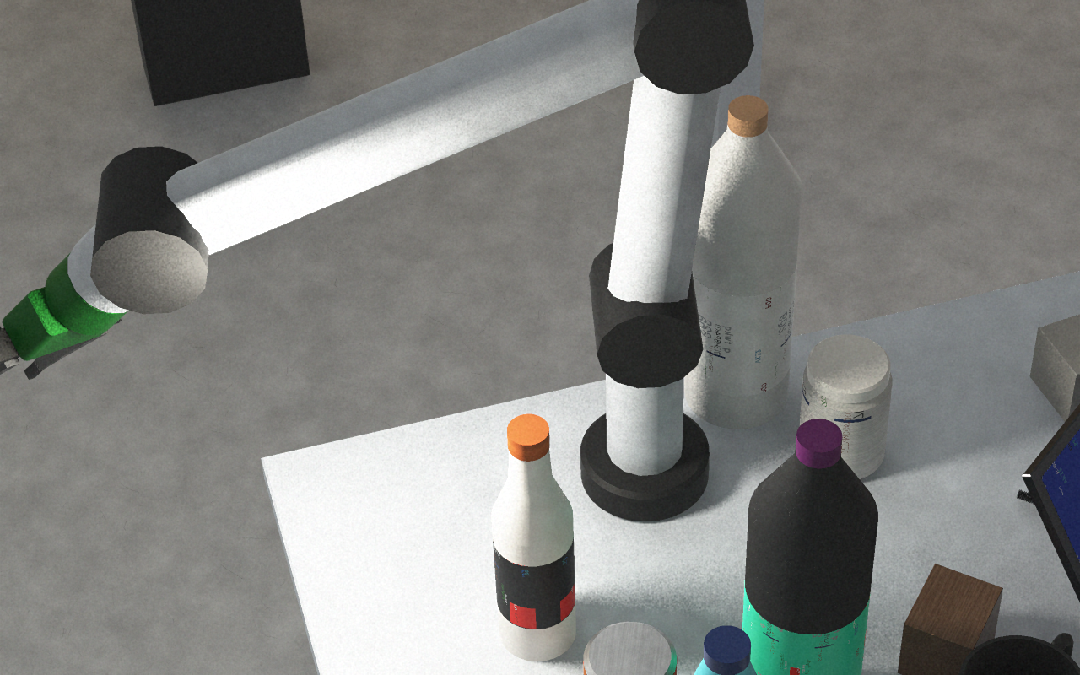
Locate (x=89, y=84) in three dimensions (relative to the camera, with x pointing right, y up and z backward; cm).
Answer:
(-68.8, 38.6, -366.8)

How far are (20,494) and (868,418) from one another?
151.4cm

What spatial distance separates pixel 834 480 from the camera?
158.8cm

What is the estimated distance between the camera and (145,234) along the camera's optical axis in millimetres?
1616

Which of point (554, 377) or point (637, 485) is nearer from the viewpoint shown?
point (637, 485)

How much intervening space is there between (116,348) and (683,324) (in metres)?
1.634

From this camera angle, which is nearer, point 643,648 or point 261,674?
point 643,648

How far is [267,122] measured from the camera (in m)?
3.593

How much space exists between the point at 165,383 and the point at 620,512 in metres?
1.413

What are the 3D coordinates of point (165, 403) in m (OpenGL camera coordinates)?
(-0.497, -0.088, -3.195)

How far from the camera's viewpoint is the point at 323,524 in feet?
6.376

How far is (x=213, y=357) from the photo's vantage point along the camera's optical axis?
3.253 meters

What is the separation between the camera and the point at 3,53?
372.8 cm

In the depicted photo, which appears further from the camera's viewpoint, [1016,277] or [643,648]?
[1016,277]

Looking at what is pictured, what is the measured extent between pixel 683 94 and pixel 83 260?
0.434m

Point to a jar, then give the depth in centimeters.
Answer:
(850, 396), 188.4 centimeters

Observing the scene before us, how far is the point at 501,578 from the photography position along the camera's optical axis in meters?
1.788

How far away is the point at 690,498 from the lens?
1931mm
